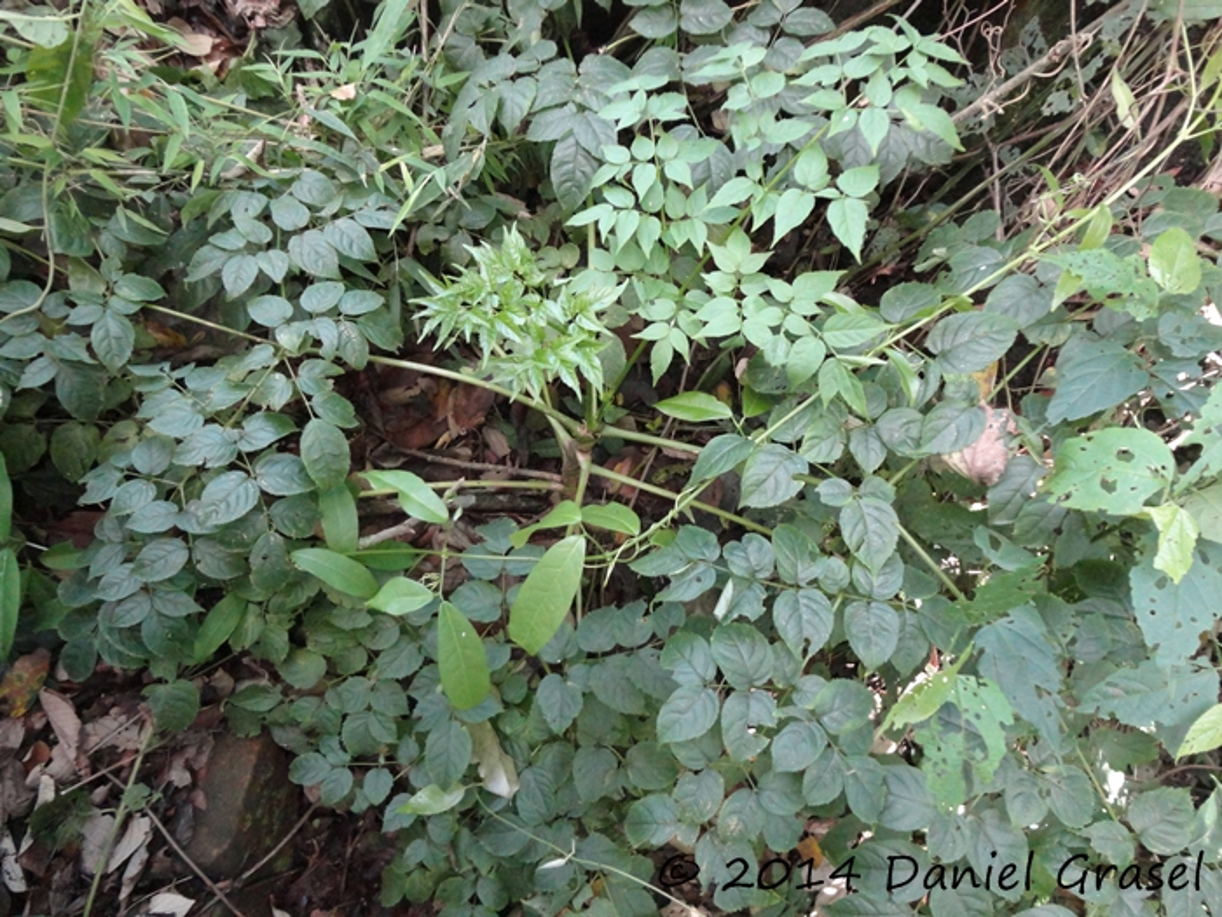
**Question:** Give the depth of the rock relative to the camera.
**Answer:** 37.2 inches

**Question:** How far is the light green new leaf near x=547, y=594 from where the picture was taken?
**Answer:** 27.2 inches

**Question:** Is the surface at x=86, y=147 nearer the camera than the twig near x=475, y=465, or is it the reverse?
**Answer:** The surface at x=86, y=147

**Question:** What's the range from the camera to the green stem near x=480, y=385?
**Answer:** 35.6 inches

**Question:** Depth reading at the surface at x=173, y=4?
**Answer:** 39.2 inches

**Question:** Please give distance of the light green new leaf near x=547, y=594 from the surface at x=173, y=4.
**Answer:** 33.4 inches

